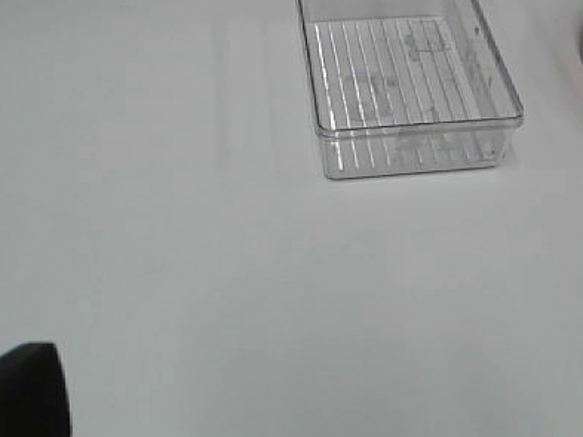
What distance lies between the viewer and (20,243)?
1.478 feet

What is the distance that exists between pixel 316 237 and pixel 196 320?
0.088 meters

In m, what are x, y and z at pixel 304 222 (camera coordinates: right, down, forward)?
(0.008, 0.003, 0.456)

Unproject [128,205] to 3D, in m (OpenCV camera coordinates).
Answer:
(-0.101, -0.009, 0.468)

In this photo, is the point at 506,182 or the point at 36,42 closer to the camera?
the point at 506,182

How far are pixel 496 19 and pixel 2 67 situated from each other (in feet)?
1.256

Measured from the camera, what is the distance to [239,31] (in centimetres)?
58.1

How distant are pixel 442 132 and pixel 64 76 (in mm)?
279

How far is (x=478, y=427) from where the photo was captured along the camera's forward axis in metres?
0.366

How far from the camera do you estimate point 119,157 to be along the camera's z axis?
494 mm

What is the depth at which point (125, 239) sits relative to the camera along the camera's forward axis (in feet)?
1.480

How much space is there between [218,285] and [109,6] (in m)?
0.292

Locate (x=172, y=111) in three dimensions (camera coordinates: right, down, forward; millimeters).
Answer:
(-83, -75, 522)

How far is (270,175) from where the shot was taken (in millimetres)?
482

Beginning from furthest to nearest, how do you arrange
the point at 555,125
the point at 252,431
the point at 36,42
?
the point at 36,42, the point at 555,125, the point at 252,431

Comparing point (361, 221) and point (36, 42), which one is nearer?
point (361, 221)

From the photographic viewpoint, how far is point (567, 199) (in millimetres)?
462

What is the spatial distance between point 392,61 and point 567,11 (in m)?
0.168

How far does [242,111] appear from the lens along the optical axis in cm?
52.2

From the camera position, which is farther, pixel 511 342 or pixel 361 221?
pixel 361 221

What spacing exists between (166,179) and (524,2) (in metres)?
0.343

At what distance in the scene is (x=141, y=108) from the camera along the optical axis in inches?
20.66

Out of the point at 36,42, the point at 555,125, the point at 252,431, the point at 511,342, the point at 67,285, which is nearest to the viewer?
the point at 252,431
